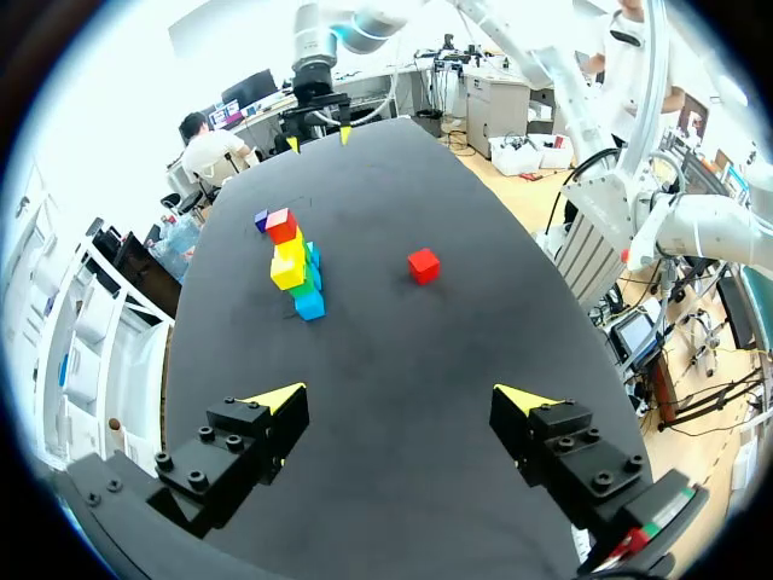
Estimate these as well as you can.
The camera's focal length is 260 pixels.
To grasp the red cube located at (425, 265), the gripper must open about 0.039 m.
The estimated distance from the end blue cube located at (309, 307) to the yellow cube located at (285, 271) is 0.063 m.
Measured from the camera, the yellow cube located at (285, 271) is 0.272 m away.
